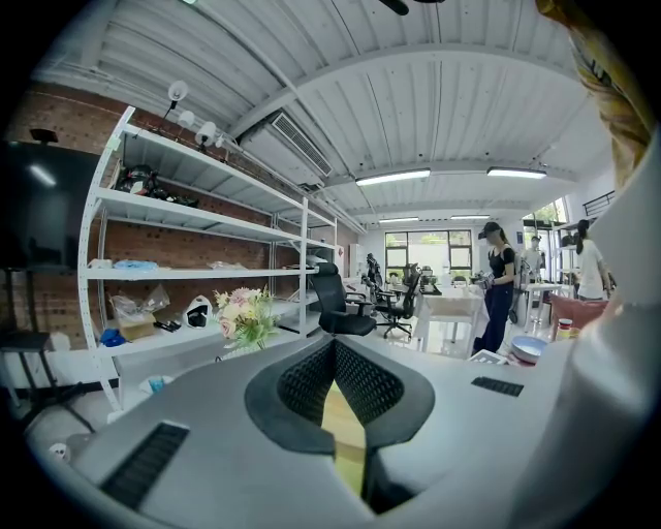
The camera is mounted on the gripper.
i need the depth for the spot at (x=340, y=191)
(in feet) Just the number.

13.1

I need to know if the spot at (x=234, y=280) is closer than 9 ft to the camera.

yes

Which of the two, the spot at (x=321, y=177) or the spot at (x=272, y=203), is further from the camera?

spot at (x=321, y=177)

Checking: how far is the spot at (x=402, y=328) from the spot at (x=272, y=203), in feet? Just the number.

9.2

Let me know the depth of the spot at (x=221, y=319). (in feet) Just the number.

1.1

